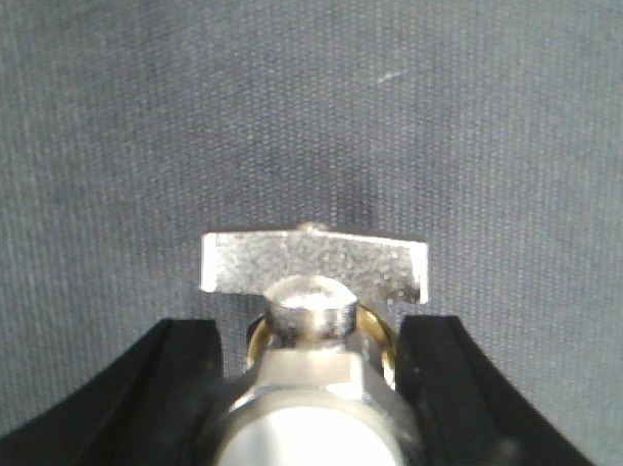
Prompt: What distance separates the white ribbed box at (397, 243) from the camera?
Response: can't see any white ribbed box

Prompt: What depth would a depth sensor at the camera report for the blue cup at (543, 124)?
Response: not visible

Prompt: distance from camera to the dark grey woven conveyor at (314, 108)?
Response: 14.5 centimetres

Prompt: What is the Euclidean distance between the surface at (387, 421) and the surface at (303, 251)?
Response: 4.3 centimetres

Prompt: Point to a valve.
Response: (314, 393)

